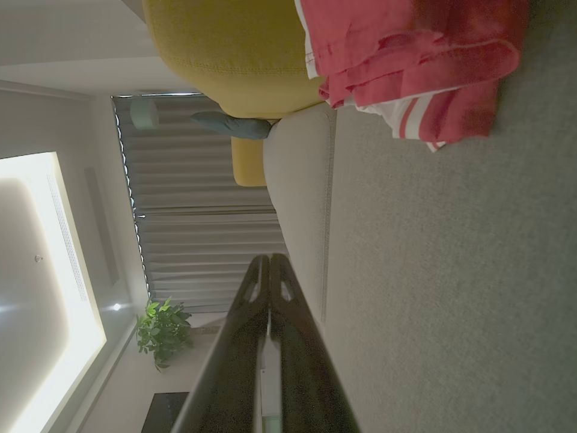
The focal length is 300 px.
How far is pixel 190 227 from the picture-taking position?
12.920ft

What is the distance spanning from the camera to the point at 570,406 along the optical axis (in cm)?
11.4

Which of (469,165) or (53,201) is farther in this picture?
(53,201)

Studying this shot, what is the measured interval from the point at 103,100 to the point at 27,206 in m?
1.631

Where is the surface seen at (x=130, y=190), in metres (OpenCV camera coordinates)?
(-2.039, -0.341, 3.728)

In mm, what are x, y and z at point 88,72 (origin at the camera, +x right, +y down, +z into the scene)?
(-1359, -984, 1973)

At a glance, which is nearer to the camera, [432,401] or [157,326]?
[432,401]

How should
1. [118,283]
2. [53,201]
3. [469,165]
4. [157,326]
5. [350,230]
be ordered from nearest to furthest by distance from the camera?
[469,165] → [350,230] → [53,201] → [157,326] → [118,283]

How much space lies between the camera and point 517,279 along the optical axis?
0.136 m

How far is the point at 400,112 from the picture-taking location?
0.571 ft

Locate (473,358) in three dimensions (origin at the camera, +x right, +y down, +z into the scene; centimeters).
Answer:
(10.0, 7.7, 16.0)

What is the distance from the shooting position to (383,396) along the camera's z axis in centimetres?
25.6

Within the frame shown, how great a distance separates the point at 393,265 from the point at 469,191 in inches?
3.58

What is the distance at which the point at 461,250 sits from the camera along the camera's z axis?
0.167 meters

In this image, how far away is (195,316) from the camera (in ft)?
13.686

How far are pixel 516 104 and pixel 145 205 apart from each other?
164.44 inches

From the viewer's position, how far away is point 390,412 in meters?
0.244

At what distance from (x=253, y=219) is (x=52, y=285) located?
7.660 ft

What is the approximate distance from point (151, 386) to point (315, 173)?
3350mm

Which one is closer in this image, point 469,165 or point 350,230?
point 469,165

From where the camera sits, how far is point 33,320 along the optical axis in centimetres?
230.3

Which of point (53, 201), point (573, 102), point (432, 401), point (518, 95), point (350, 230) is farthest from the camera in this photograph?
point (53, 201)

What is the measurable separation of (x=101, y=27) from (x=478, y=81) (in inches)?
80.77
